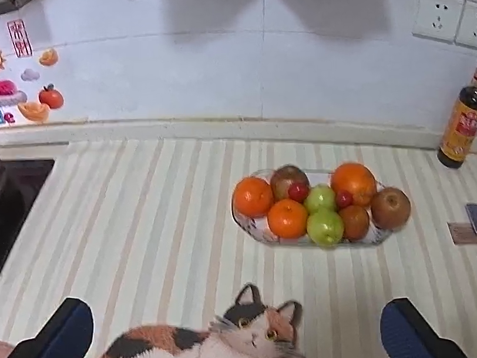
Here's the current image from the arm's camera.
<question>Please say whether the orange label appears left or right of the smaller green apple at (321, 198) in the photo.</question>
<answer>Right</answer>
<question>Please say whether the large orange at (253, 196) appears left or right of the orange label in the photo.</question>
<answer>Left</answer>
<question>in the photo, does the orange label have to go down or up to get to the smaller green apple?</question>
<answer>Down</answer>
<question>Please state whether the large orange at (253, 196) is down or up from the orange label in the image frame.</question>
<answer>Down</answer>
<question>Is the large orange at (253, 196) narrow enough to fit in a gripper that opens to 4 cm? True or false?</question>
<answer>False</answer>
